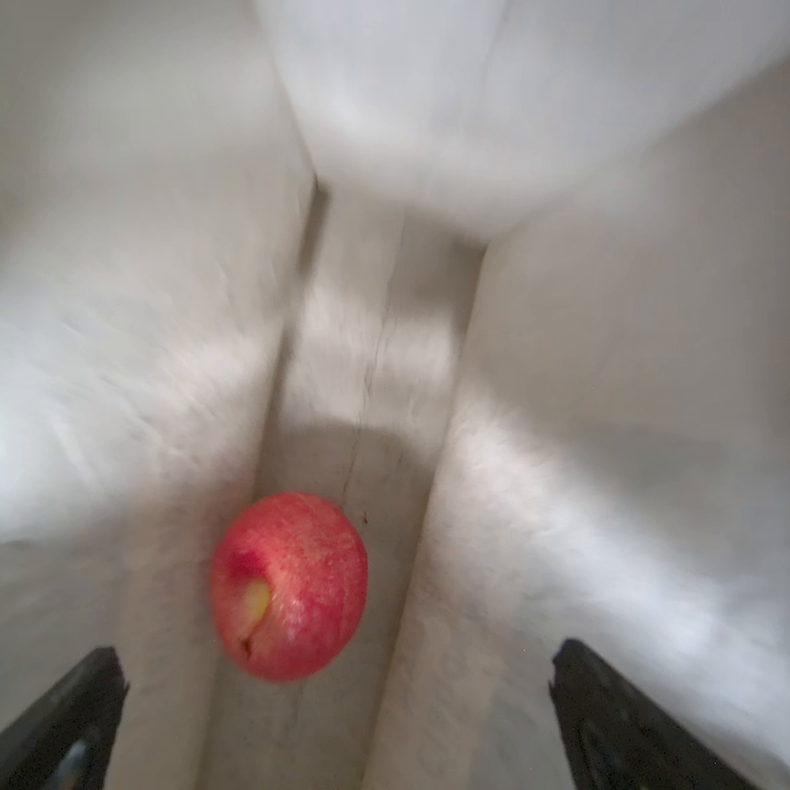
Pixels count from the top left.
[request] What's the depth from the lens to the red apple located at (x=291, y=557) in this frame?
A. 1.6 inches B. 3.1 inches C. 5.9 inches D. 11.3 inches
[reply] C
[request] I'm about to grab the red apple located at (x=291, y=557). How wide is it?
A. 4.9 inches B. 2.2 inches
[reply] B
